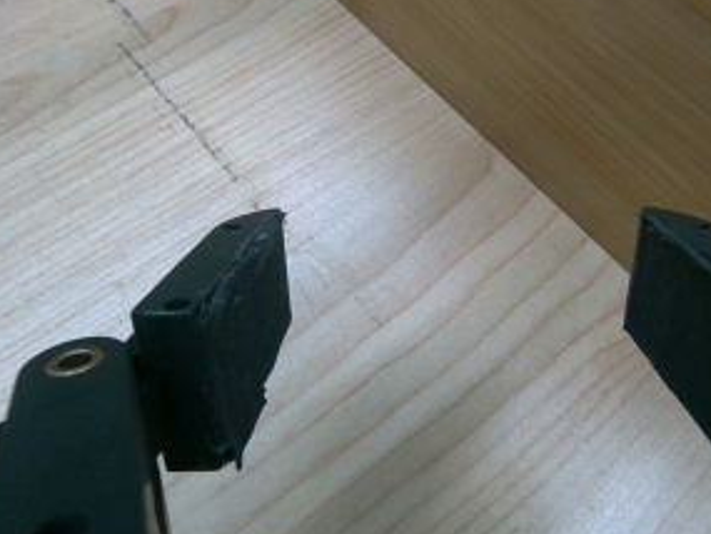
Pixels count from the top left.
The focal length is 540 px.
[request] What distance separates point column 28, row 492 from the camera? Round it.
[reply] 5 centimeters
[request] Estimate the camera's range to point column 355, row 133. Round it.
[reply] 16 centimeters
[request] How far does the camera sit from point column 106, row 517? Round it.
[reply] 5 centimeters
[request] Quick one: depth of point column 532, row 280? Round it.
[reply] 14 centimeters
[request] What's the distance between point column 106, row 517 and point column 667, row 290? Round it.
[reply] 7 centimeters
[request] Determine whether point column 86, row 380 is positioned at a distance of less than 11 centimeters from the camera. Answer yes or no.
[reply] yes
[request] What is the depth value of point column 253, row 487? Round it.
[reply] 12 centimeters
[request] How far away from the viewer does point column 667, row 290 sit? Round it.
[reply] 7 centimeters
